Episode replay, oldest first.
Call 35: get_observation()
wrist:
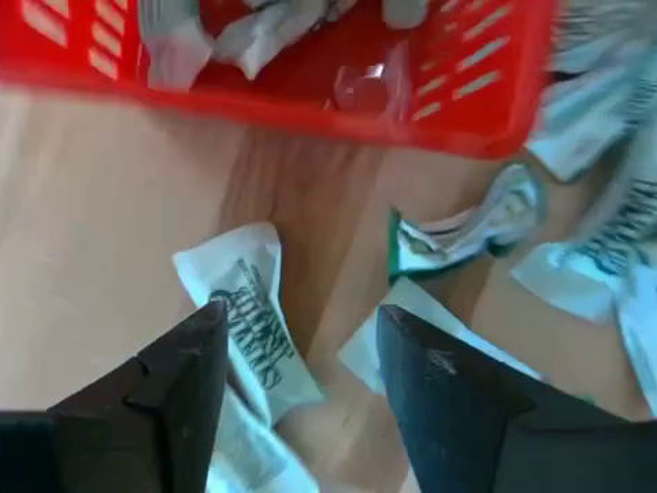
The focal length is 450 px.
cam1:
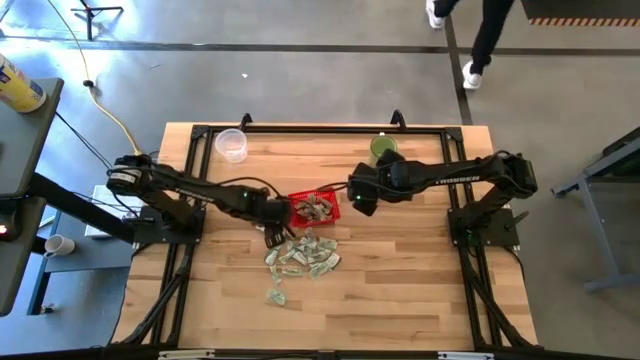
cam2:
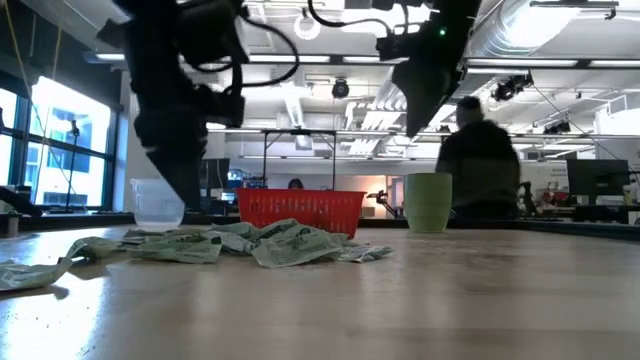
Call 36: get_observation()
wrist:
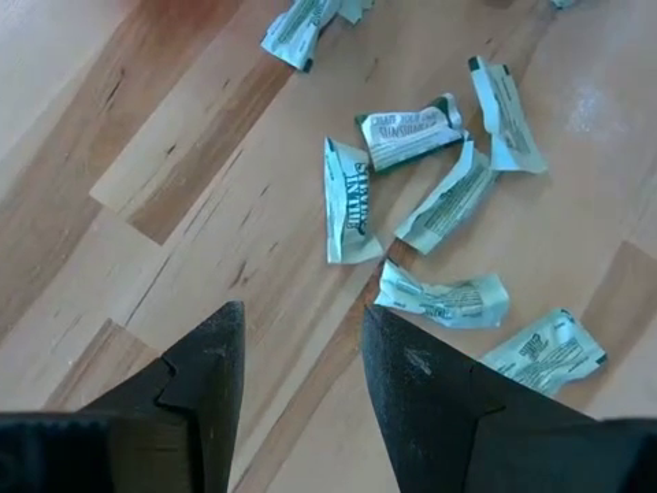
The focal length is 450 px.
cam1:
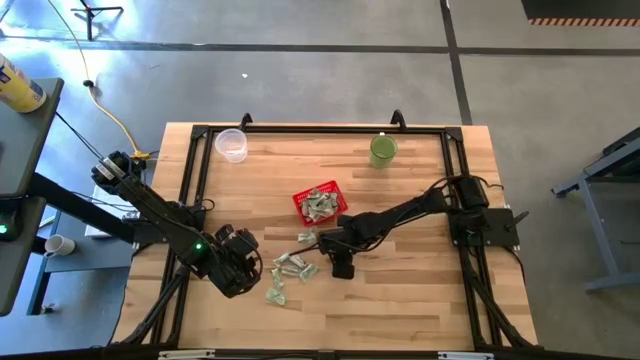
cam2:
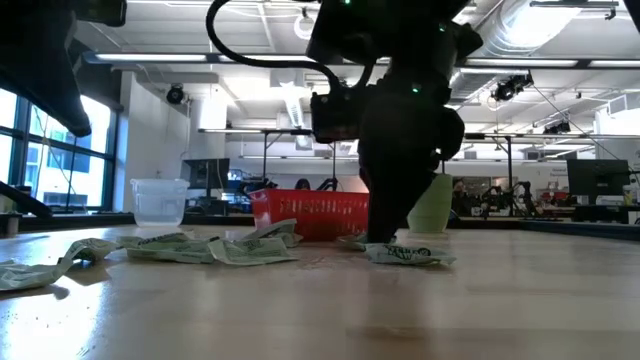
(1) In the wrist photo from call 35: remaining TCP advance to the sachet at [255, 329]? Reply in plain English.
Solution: Ignoring sideways offset, the sachet at [255, 329] is ahead of the fingertips along the gripper's axis by 2.4 cm.
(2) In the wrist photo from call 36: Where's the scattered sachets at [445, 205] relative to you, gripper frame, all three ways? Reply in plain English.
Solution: Using the gripper's own axes, the move from the fingertips to the scattered sachets at [445, 205] is 7.4 cm to the right, 0.3 cm up and 11.0 cm forward.
